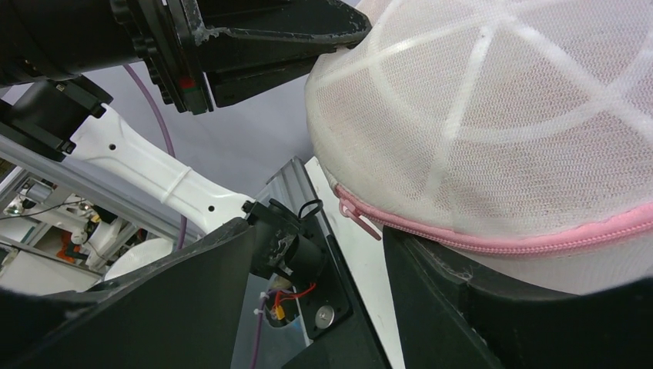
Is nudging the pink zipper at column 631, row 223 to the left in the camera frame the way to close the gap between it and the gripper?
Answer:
yes
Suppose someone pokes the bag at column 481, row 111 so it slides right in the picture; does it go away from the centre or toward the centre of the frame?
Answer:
away from the centre
